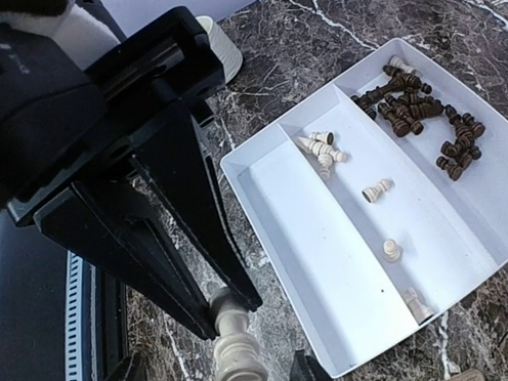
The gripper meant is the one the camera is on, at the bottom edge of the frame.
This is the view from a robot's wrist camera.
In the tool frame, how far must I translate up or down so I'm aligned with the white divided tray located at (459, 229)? 0.050 m down
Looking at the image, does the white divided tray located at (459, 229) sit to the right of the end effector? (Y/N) Y
